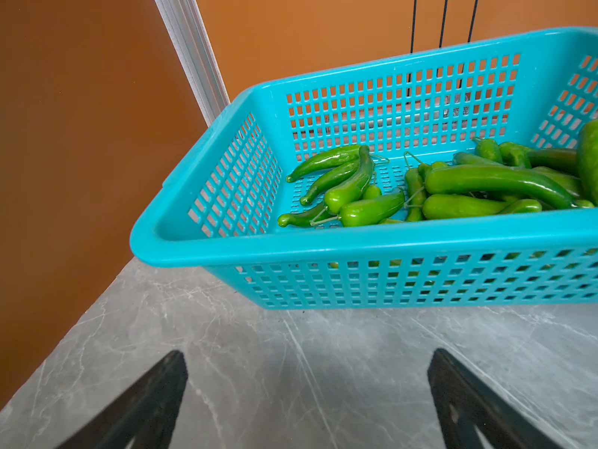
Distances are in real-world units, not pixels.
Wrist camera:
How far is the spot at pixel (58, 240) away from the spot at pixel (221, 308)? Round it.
~18 centimetres
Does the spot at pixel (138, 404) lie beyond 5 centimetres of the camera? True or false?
true
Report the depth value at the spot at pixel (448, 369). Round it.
~8 centimetres
